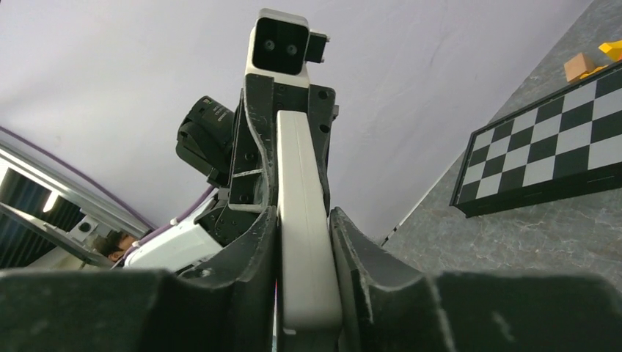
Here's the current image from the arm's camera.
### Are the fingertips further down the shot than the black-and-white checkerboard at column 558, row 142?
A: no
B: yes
B

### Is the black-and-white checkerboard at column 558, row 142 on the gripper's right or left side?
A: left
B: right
B

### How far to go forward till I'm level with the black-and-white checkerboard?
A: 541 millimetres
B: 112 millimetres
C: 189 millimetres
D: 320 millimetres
C

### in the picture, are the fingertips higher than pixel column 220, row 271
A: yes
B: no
A

